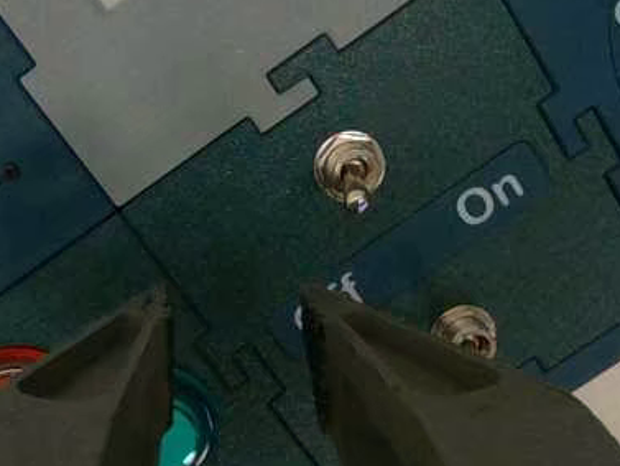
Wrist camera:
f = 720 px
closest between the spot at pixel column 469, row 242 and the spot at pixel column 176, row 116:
the spot at pixel column 176, row 116
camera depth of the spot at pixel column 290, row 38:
15.6 cm
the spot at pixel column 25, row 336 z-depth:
16.2 cm
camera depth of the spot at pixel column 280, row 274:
17.1 cm
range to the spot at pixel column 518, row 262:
18.3 cm
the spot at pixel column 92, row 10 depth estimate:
14.5 cm
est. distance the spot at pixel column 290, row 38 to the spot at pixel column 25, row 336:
9.3 cm
